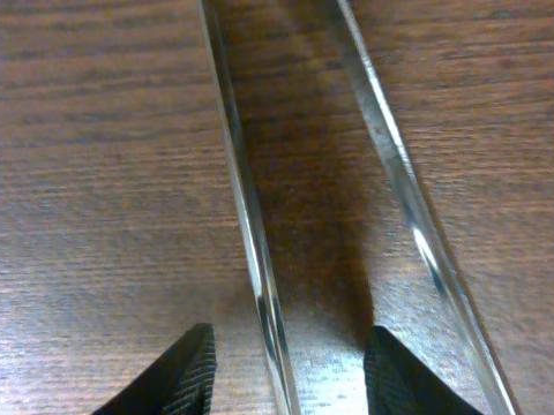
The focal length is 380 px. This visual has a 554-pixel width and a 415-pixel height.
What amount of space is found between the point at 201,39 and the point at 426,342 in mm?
96

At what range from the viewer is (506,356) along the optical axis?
3.89 inches

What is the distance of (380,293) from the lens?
97 millimetres

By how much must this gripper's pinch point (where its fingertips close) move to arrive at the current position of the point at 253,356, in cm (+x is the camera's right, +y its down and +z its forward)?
(-0.8, 0.5, 0.5)

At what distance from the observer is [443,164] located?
0.091 m

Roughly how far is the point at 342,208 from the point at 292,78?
0.110ft

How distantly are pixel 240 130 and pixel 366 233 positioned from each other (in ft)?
0.132

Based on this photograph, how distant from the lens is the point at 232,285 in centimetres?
9.7

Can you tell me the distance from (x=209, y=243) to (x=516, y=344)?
8.6 centimetres

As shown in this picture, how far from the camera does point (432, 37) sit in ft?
0.283

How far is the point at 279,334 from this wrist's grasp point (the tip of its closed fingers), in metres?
0.004

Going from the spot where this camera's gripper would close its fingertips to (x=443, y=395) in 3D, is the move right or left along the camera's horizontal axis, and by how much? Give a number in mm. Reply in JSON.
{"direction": "right", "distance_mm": 25}

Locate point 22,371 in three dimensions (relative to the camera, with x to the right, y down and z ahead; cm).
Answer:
(-6.9, 4.5, 10.2)

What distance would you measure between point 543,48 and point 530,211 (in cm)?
3.9

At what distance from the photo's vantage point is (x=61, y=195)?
9.4 centimetres

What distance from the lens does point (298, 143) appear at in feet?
0.298

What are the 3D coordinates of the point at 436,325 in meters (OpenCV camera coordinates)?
(0.042, 0.031, 0.098)

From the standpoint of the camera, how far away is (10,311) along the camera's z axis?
9.9cm

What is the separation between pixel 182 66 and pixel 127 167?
0.028 metres

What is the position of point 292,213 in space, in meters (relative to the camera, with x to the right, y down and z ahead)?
(0.004, 0.002, 0.094)

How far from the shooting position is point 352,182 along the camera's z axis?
0.303ft
